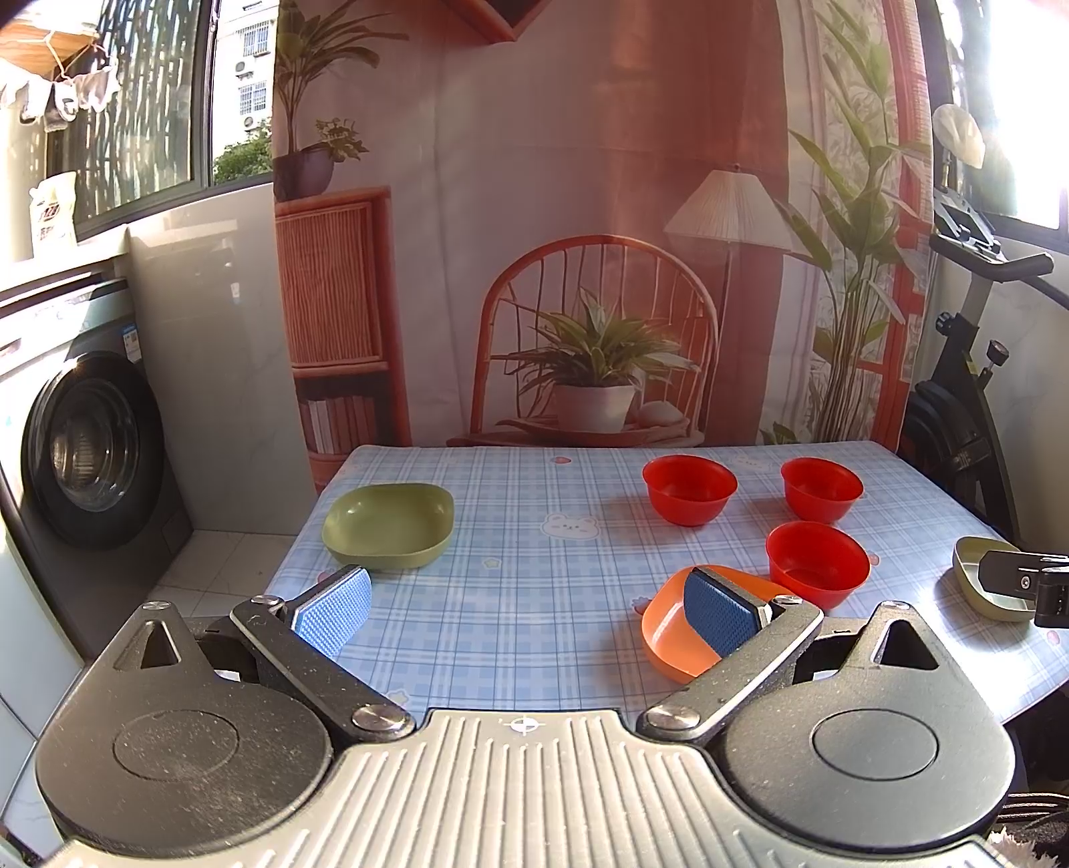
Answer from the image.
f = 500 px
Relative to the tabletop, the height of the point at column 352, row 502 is 0.029 metres.
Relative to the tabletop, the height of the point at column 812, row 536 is 0.038 metres.
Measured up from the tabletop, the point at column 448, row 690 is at 0.000 metres.
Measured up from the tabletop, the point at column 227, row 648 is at 0.270 metres.
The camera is 0.341 metres above the tabletop.
